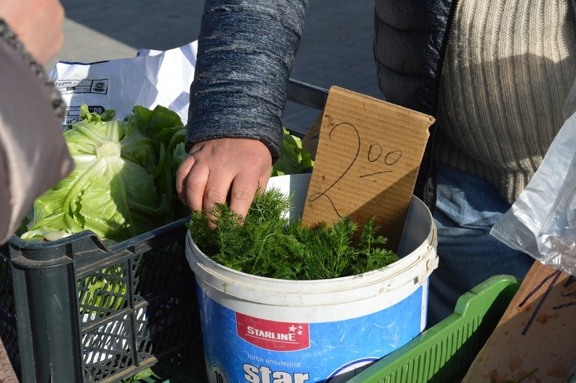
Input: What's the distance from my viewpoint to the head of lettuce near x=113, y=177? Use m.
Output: 1.34 m
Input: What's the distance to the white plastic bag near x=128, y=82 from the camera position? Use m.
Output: 1.55 m
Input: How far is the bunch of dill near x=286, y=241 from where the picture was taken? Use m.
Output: 1.15 m
